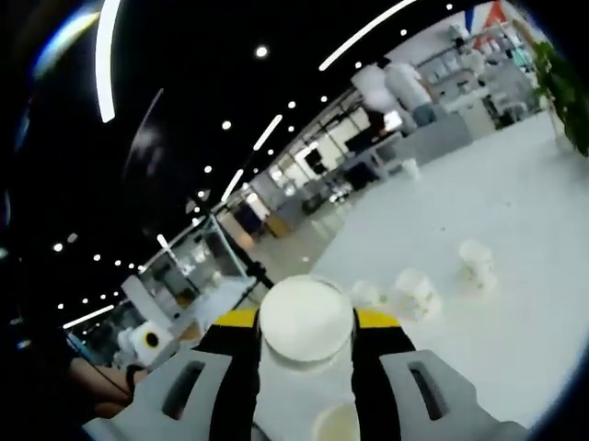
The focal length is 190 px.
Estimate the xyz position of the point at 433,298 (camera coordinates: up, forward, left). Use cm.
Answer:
(-12.3, 25.6, -21.4)

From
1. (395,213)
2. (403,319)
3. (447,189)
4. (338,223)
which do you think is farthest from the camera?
(338,223)

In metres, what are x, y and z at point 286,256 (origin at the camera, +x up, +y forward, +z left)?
(-0.719, 4.222, 0.393)

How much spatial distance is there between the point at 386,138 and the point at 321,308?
2298 mm

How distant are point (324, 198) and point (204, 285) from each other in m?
4.379

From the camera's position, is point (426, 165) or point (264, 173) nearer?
point (426, 165)

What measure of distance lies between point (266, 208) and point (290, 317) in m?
5.659

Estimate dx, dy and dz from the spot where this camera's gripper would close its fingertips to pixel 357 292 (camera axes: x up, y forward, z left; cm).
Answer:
(-7.4, 21.4, -8.8)

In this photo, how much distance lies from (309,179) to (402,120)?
3.390 metres

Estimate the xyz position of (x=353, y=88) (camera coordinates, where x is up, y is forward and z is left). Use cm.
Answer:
(381.0, 441.5, -137.9)

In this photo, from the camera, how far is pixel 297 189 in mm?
5571

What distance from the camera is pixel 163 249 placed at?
474.8 centimetres

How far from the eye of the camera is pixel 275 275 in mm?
3682

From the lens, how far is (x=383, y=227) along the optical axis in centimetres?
66.5

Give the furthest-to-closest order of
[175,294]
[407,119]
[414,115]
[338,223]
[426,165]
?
[175,294] > [338,223] > [407,119] > [414,115] > [426,165]

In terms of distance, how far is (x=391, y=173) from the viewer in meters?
2.162

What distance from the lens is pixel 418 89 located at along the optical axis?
1.489m

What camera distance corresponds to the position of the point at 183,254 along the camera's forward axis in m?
5.031

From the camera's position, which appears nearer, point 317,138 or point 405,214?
point 405,214

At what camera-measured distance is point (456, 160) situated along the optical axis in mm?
635

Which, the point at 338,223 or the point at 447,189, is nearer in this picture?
the point at 447,189

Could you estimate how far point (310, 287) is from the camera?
106mm

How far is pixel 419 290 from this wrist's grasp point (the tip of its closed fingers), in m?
0.210

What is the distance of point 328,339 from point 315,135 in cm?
585.5

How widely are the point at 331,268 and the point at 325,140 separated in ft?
17.515

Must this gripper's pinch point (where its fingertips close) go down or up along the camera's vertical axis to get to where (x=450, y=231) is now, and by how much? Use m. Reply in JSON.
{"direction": "up", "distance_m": 0.036}

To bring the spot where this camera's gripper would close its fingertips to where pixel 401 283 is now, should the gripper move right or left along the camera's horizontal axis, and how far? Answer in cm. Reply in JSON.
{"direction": "right", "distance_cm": 14.6}
